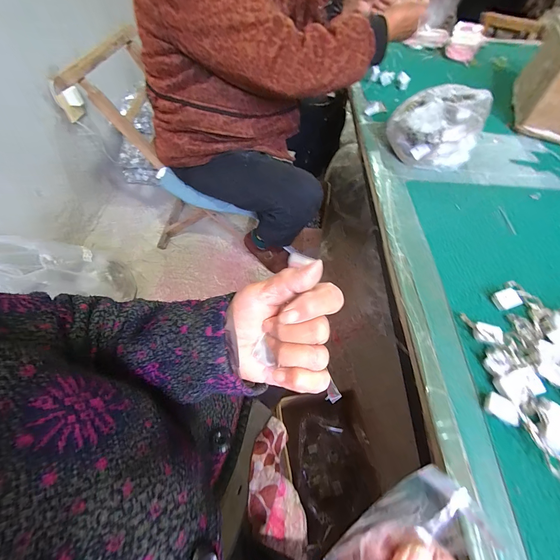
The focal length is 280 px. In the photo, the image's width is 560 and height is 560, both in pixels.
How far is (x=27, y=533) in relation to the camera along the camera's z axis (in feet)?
0.419

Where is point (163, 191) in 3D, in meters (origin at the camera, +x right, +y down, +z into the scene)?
(-0.556, -0.422, 1.313)

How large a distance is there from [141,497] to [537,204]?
0.673m

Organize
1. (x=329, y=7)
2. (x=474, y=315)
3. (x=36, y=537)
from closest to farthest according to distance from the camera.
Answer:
(x=36, y=537) → (x=474, y=315) → (x=329, y=7)

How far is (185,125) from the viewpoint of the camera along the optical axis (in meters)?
0.655

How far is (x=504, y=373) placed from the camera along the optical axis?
303mm

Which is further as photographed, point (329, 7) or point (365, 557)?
point (329, 7)

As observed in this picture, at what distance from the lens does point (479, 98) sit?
0.478m

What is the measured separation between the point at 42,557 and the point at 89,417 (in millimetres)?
63

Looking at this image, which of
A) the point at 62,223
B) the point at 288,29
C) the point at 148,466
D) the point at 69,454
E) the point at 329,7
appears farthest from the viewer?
the point at 62,223

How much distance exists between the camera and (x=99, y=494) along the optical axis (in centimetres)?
15.8

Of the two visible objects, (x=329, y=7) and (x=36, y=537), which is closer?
(x=36, y=537)

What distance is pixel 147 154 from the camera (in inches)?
31.20

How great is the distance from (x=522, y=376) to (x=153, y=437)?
0.369m

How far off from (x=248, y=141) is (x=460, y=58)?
674mm

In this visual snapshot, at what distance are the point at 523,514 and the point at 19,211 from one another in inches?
52.16

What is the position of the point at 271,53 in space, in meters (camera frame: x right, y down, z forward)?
(-0.015, -0.397, 0.484)

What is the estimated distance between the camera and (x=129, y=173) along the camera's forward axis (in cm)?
128.8

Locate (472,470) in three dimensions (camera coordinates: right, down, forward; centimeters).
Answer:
(18.4, 18.2, 26.4)

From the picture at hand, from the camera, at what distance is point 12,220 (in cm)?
89.0

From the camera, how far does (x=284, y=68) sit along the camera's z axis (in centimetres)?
50.2

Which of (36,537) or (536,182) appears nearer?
(36,537)

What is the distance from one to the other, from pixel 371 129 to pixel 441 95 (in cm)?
13.8
